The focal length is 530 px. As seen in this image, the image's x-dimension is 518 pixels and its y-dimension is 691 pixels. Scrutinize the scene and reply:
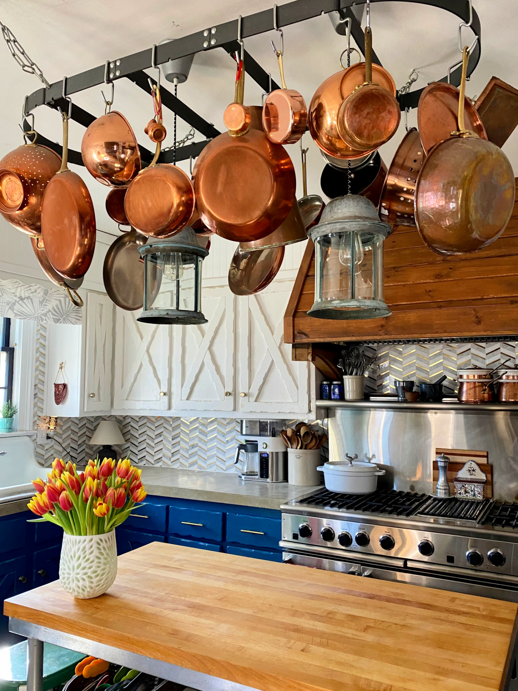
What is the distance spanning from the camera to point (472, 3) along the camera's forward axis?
1561 mm

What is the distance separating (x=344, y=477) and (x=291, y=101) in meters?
2.47

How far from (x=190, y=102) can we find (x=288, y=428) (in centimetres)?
227

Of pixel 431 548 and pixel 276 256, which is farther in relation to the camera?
pixel 431 548

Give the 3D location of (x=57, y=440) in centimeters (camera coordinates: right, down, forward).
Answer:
(-155, 73, 407)

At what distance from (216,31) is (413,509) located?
2447mm

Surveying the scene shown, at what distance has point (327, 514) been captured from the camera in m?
2.84

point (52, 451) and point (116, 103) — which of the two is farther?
point (52, 451)

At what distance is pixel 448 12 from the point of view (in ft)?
5.20

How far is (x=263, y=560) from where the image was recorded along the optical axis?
1.91 meters

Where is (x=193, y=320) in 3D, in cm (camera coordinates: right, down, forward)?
(-18, -7, 149)

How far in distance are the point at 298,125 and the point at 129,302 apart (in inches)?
34.2

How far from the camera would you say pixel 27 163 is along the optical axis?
1.47m

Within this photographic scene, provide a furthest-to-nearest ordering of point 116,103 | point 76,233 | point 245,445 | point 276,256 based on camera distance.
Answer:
point 245,445, point 116,103, point 276,256, point 76,233

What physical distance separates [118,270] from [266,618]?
1121mm

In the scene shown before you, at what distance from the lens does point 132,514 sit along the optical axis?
3.51 meters

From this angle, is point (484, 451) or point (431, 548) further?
point (484, 451)

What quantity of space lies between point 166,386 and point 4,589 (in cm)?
161

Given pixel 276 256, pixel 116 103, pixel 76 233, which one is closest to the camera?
pixel 76 233

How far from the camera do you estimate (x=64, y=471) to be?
1611 mm

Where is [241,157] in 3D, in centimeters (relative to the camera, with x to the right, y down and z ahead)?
(-4, -42, 118)

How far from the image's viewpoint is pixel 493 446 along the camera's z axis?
122 inches

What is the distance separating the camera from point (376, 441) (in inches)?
136
